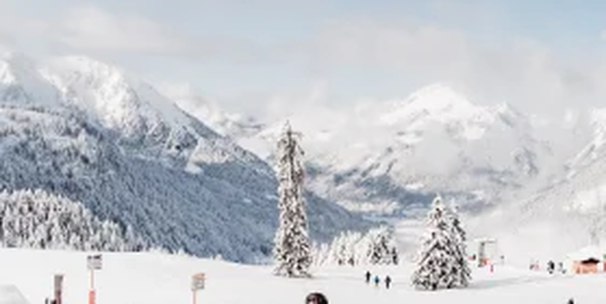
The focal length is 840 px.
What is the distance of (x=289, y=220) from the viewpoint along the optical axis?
77010mm

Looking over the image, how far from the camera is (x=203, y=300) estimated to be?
57703 millimetres

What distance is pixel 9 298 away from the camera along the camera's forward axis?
3850cm

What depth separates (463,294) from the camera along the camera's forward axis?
71.7 m

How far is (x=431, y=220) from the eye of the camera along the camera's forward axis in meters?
75.3

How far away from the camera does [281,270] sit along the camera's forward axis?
76237mm

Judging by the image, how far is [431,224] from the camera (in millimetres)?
76130

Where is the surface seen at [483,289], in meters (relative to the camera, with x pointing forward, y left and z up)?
(75.88, -16.45, -12.55)

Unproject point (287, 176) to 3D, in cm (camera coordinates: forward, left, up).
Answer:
(7699, 136, -229)

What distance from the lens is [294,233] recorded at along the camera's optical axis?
77.3 m

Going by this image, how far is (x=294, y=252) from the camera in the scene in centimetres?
7652
